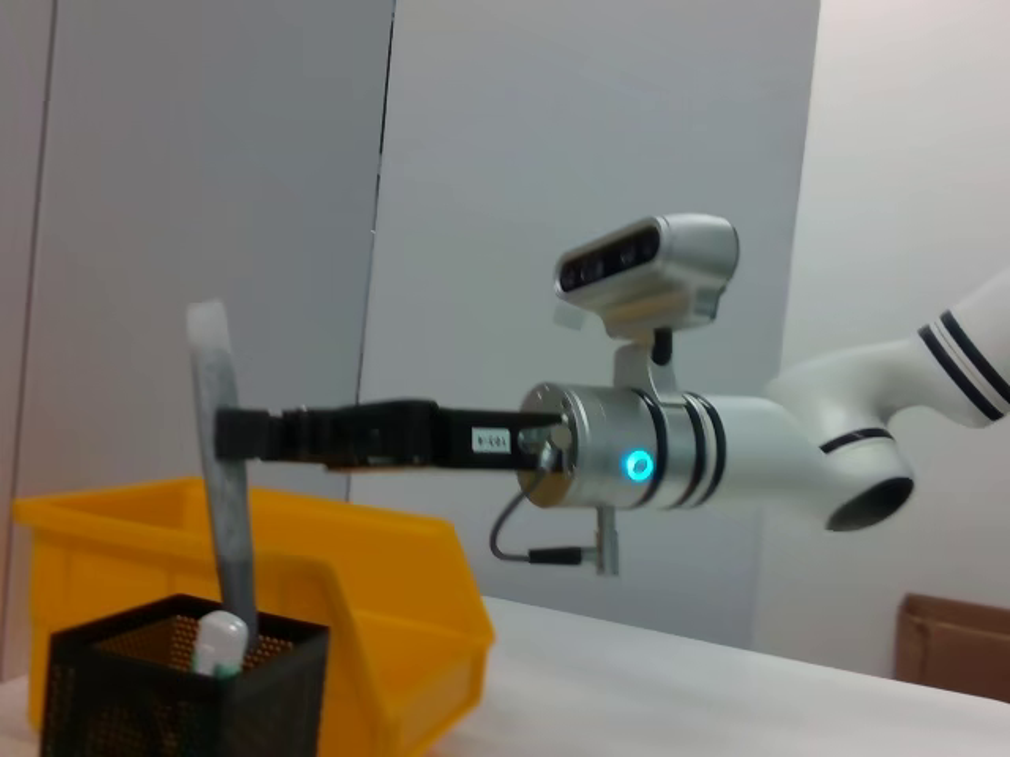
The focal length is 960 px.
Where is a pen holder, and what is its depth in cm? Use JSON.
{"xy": [123, 697], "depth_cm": 31.7}
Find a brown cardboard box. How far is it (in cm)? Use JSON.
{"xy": [952, 645], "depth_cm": 241.0}
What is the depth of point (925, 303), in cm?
246.9
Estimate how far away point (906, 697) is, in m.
0.708
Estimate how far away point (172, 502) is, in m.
0.590
